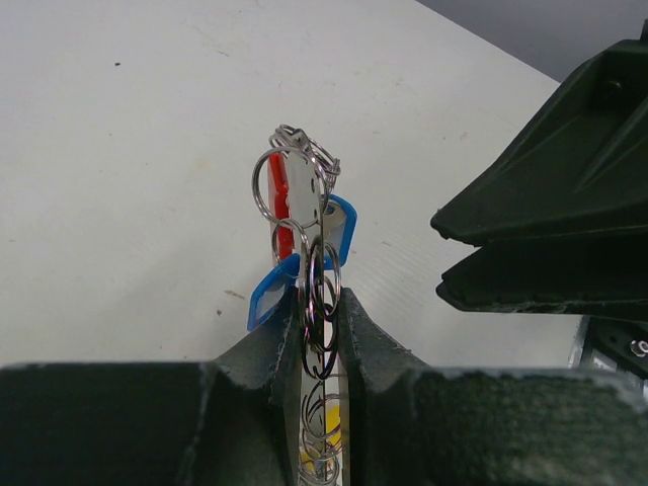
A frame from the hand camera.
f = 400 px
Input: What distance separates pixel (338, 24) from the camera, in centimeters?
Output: About 47.4 cm.
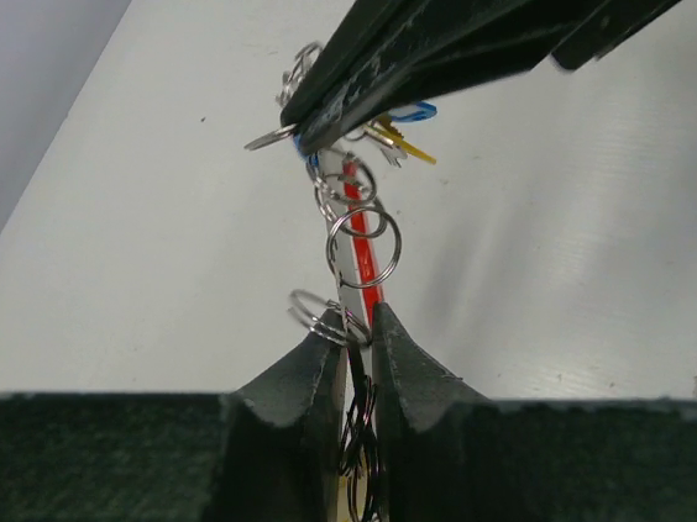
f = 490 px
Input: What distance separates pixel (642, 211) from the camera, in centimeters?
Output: About 30.4 cm.
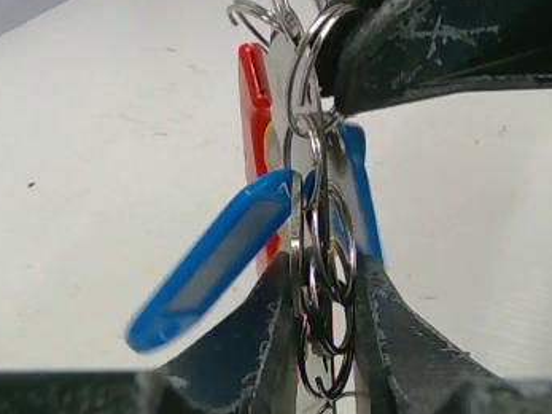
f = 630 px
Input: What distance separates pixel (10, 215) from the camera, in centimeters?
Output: About 43.9 cm.
